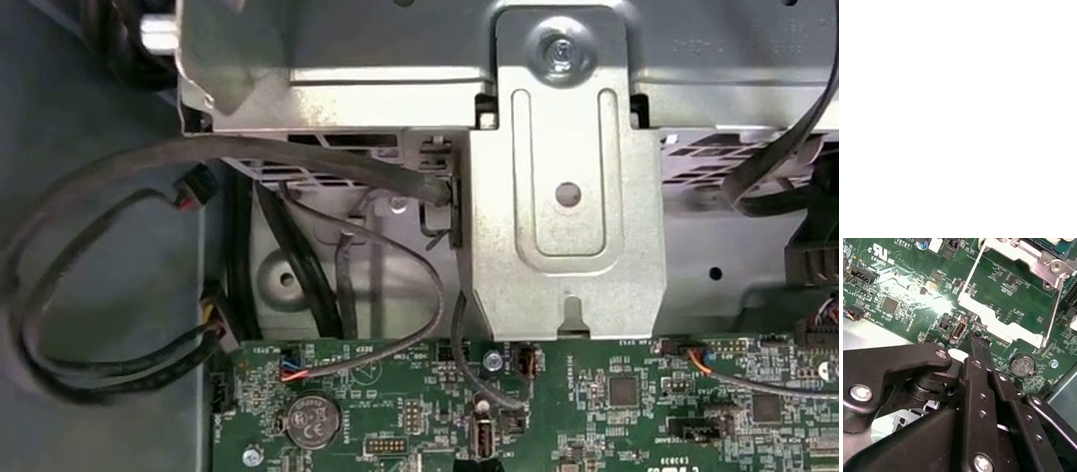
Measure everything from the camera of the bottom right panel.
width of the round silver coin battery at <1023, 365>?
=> 2.1 cm
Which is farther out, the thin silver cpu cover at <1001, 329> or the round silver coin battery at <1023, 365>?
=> The round silver coin battery
